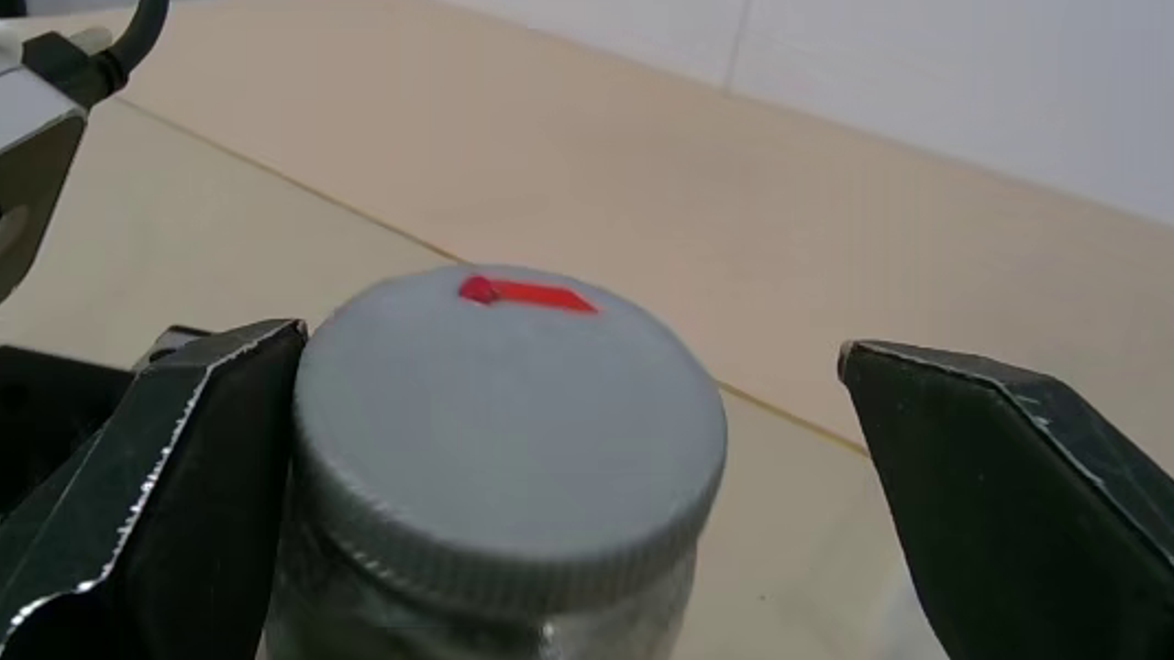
Prompt: Estimate the grey lid's real width, not how big it looks in the image.
Response: Roughly 0.042m

